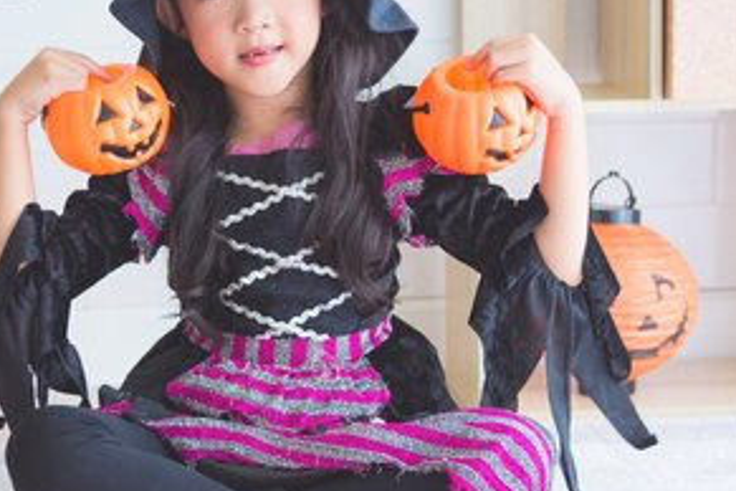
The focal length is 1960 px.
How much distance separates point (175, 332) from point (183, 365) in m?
0.06

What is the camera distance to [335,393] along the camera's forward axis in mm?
2223

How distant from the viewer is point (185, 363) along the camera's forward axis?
2295mm

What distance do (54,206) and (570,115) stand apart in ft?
4.06

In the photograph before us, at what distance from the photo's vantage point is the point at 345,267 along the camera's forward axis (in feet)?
7.23

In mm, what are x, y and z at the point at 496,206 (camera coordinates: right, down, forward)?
(147, -45, 2235)

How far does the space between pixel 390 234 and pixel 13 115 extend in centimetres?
45

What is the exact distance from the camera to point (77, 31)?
304 centimetres

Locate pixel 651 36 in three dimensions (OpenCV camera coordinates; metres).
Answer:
(0.41, -0.30, 2.83)

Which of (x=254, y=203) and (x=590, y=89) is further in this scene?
(x=590, y=89)

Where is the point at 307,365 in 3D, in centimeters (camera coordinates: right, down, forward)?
(-7, 14, 222)

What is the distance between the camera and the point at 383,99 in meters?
2.27

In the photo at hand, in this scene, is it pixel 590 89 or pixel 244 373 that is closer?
pixel 244 373

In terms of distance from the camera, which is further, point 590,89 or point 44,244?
point 590,89

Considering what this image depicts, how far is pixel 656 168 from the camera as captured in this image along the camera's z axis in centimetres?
321

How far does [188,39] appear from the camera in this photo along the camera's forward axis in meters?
2.23

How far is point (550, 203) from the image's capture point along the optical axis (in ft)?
7.09

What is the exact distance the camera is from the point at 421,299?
3.20 meters

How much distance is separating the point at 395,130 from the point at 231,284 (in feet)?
0.85

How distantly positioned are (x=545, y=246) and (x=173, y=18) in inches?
19.3

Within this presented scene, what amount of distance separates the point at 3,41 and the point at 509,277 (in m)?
1.15
